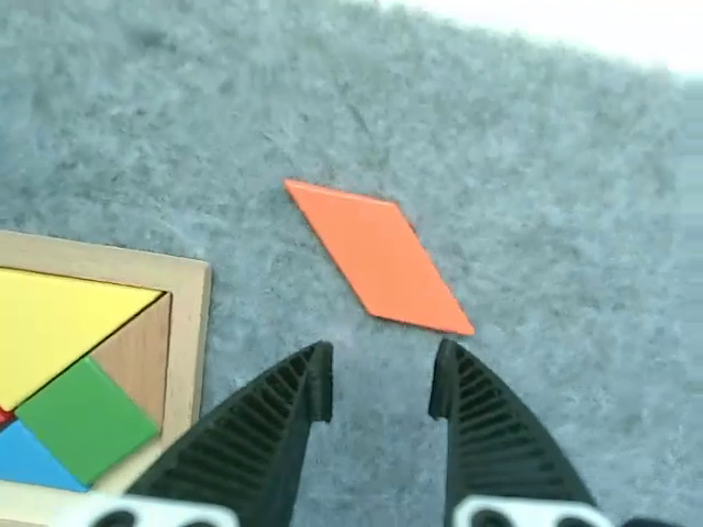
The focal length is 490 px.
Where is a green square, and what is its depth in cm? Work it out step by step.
Location: (81, 416)
Edges: (50, 382), (122, 458)
Apparent span = sqrt((122 - 50)^2 + (458 - 382)^2) = 105 px
Actual span: about 3.5 cm
Distance from the camera = focal length * actual span / apparent span = 490 * 3.5 / 105 = 16.3 cm
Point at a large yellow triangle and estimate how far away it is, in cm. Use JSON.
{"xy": [55, 317], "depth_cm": 15.9}
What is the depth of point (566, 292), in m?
0.17
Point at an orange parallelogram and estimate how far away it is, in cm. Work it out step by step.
Location: (365, 231)
Edges: (346, 278), (414, 233)
Apparent span = sqrt((414 - 346)^2 + (278 - 233)^2) = 82 px
Actual span: about 2.5 cm
Distance from the camera = focal length * actual span / apparent span = 490 * 2.5 / 82 = 14.9 cm
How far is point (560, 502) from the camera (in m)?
0.08
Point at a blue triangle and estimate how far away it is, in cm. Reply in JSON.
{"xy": [28, 463], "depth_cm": 17.0}
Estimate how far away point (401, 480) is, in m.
0.18
